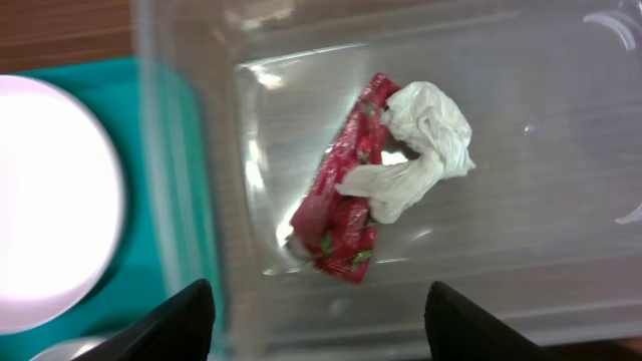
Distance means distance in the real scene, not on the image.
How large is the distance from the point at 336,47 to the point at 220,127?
0.106 m

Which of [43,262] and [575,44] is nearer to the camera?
[575,44]

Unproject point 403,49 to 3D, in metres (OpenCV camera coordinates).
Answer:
(0.063, -0.095, 0.239)

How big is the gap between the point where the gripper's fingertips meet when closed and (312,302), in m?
0.160

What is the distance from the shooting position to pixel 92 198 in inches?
9.76

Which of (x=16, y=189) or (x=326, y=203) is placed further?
(x=16, y=189)

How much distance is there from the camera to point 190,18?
25.7 centimetres

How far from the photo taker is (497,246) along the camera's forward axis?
231 mm

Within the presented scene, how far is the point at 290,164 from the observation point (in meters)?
0.243

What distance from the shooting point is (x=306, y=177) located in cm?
24.2

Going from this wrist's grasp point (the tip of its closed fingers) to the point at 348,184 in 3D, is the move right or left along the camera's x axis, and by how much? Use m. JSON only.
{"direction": "right", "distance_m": 0.020}

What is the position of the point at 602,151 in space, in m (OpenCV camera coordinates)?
(0.199, -0.019, 0.226)

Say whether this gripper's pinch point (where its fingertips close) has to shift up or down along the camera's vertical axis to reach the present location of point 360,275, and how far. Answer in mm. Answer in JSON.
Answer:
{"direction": "down", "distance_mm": 25}

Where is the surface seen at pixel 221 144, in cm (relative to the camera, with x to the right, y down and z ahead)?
(-7.3, -2.6, 24.6)

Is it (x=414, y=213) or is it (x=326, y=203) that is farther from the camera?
(x=414, y=213)

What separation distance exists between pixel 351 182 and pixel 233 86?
11.9 centimetres

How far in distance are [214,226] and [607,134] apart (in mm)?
288

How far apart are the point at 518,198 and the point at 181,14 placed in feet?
0.957

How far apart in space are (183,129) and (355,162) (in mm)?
134

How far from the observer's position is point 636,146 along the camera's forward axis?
8.81 inches

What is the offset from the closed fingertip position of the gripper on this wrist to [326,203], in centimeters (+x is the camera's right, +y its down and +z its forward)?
(0.6, -1.9, 11.8)

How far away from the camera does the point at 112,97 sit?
25.7 centimetres

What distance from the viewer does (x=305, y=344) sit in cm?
24.2

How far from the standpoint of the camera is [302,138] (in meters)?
0.242

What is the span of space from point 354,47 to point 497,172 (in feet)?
0.452
